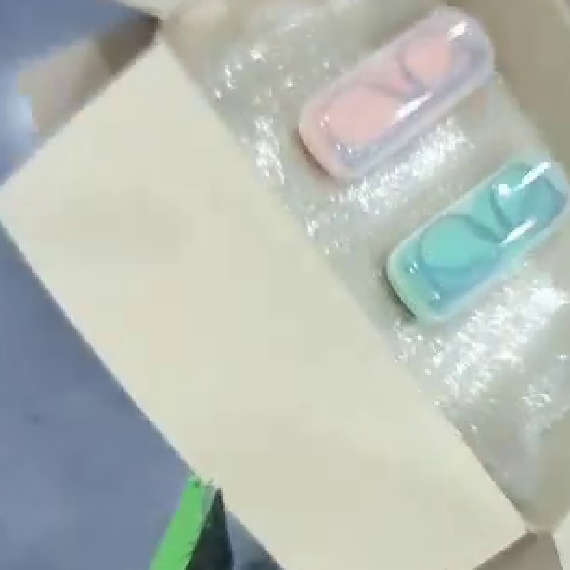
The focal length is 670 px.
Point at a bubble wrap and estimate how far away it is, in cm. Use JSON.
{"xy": [509, 366], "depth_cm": 49.6}
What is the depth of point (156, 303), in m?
0.330
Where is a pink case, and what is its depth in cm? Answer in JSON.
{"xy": [401, 88], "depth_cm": 46.8}
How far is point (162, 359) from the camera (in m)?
0.334
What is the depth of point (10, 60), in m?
1.178
